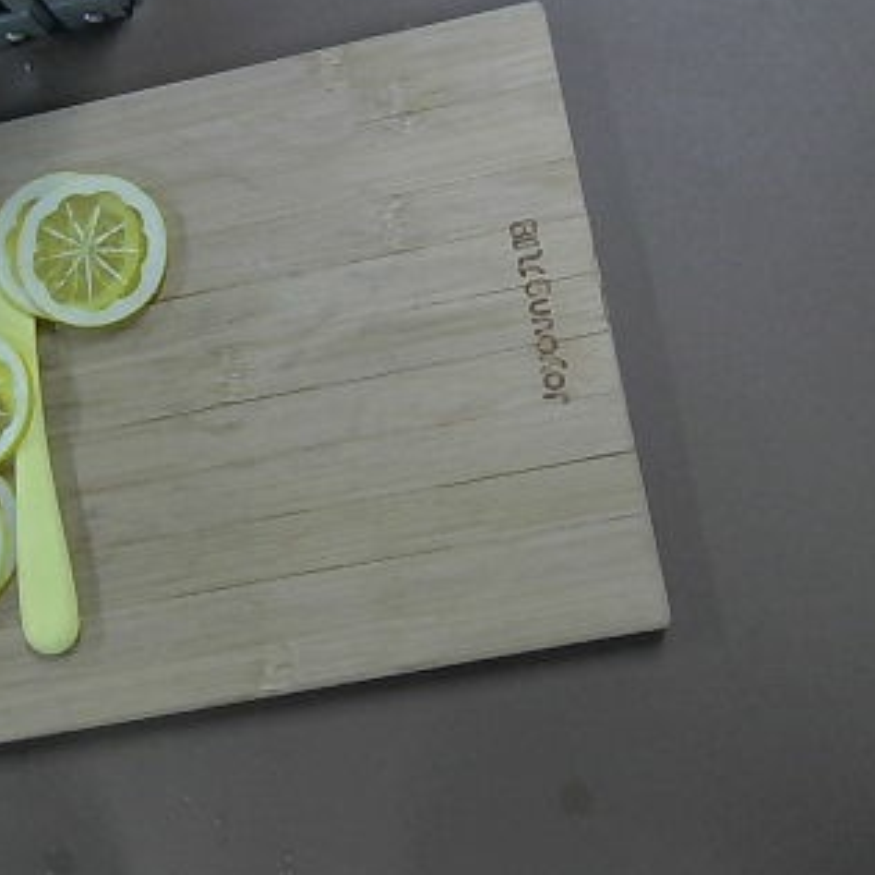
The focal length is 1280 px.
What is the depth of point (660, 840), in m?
0.46
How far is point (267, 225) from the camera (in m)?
0.49
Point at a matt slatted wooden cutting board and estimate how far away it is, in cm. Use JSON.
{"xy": [347, 461], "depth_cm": 47.4}
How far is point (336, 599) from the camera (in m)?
0.47
